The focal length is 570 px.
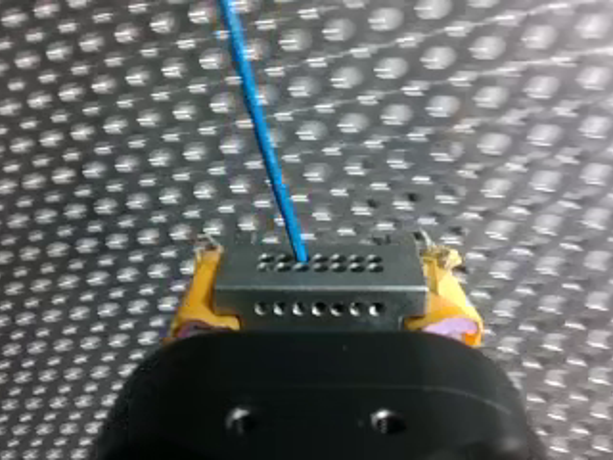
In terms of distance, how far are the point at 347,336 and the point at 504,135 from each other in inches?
7.46

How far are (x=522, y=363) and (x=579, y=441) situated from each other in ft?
0.17

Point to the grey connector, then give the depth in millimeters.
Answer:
(322,273), 120 millimeters

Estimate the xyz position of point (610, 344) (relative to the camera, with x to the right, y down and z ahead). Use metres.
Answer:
(0.143, 0.054, 0.268)

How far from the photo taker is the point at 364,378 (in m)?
0.08

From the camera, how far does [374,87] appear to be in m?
0.26

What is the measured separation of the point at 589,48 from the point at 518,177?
58 mm

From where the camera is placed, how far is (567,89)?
0.774 feet

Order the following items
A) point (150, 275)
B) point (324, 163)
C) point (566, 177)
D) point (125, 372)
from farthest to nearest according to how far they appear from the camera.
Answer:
point (125, 372)
point (150, 275)
point (324, 163)
point (566, 177)

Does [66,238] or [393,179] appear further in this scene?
[66,238]

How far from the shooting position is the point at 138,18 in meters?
0.27

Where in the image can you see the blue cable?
[263,142]

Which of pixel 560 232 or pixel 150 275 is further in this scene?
pixel 150 275

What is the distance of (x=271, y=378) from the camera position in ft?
0.26

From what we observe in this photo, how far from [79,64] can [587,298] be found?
10.57 inches

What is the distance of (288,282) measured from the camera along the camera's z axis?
118mm

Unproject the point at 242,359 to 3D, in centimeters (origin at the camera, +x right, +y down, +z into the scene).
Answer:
(-0.9, 1.9, 8.2)

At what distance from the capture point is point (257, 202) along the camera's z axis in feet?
0.95

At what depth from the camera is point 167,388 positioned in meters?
0.08
